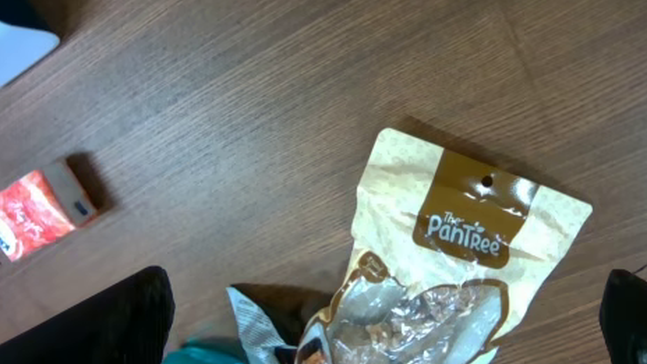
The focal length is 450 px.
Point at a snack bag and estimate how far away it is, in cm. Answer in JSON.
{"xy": [463, 230], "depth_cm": 29.4}
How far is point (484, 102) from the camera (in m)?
0.301
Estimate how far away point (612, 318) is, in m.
0.090
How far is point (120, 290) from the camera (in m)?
0.079
